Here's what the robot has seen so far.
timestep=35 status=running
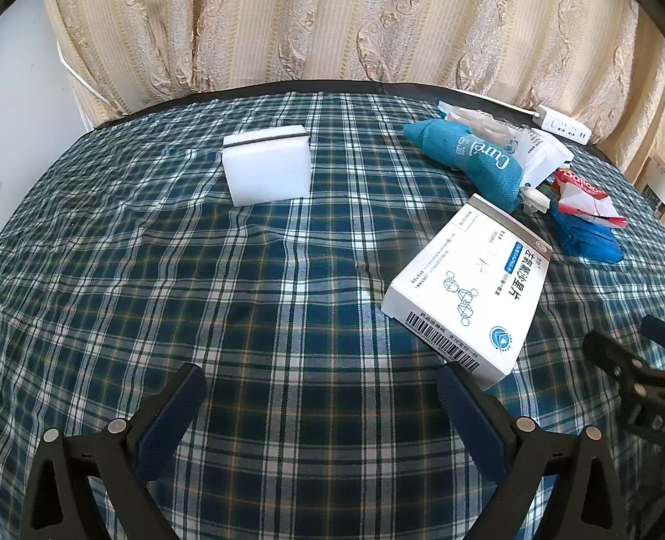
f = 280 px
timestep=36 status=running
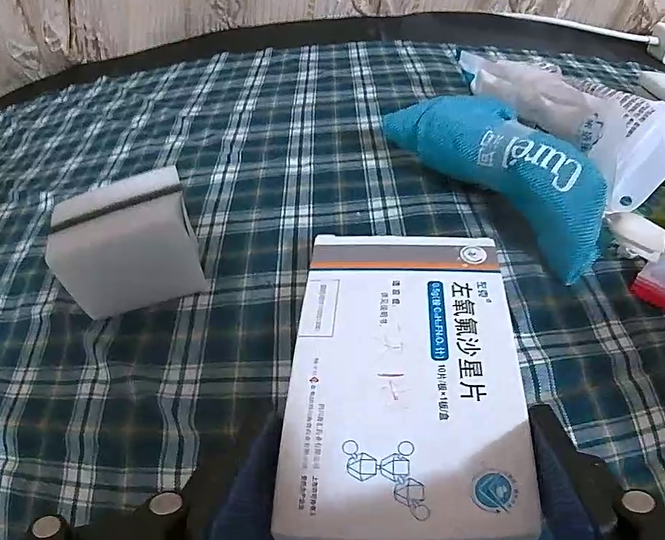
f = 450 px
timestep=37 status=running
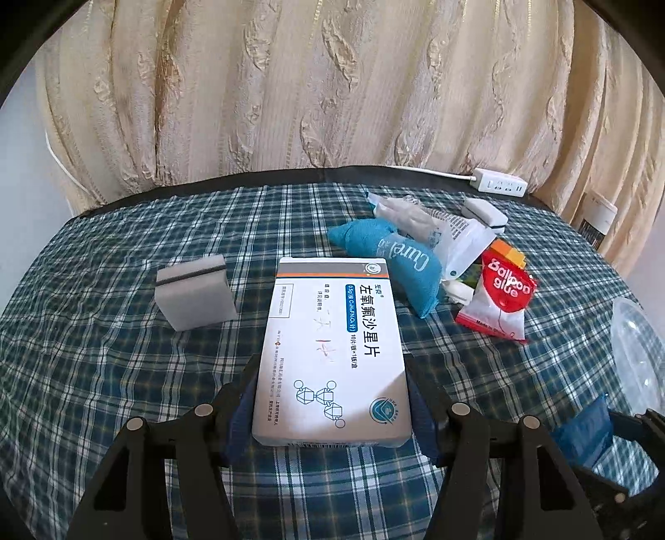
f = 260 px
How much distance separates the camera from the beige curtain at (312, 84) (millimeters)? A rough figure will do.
304 mm
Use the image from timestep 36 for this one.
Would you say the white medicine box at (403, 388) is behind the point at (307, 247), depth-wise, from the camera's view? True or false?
false
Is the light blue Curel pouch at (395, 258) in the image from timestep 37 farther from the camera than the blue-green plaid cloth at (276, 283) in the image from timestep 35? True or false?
true
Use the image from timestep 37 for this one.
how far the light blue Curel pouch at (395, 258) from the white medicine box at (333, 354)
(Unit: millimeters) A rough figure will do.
106 mm
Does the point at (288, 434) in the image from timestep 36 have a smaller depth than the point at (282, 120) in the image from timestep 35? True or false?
true
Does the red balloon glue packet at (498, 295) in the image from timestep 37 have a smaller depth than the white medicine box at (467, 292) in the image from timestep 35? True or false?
false
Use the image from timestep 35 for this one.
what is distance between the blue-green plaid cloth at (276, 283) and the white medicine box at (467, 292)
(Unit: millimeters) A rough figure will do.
94 mm
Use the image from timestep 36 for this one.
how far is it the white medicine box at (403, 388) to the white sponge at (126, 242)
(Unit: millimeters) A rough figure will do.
100 mm
